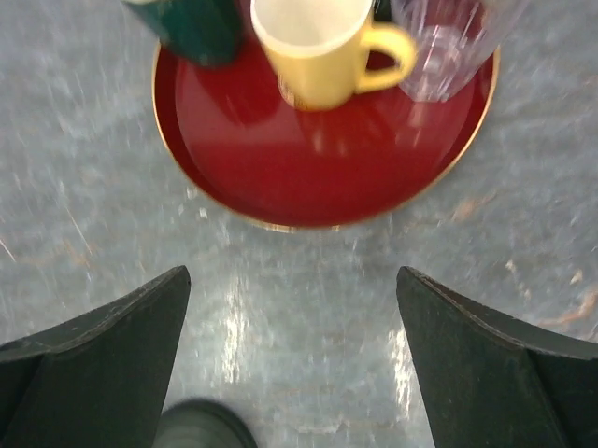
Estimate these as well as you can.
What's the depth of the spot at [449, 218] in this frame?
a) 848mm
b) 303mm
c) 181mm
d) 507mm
b
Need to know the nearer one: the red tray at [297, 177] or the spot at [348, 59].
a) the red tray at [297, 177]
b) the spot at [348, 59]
b
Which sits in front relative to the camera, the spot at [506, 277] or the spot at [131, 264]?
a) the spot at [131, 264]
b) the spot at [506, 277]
b
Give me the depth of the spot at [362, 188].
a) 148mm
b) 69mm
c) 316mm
c
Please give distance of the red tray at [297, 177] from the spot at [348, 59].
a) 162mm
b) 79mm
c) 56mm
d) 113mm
d
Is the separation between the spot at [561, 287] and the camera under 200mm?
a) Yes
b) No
b
